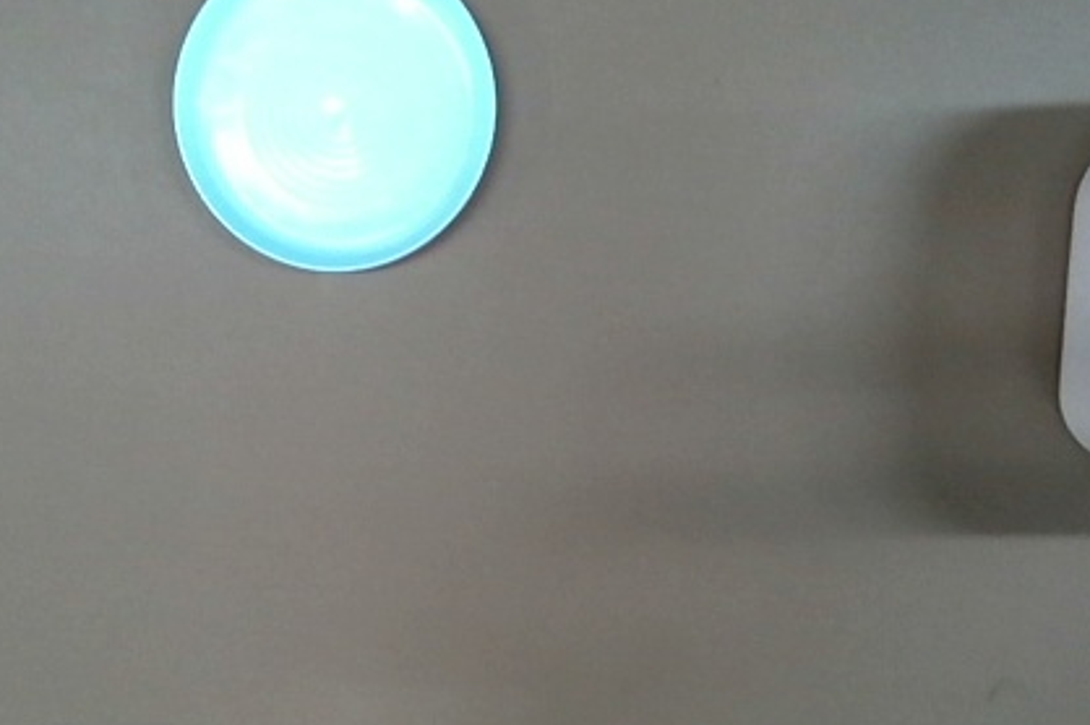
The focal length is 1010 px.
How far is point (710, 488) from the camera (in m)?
0.624
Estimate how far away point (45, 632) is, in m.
0.654
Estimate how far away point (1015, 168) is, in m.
0.586
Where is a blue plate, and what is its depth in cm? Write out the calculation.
Location: (332, 79)
Edges: (176, 104), (494, 104)
Apparent size = 494 - 176 = 318 px
Physical size: about 18.3 cm
Depth = focal length * physical size / apparent size = 1010 * 18.3 / 318 = 58.1 cm
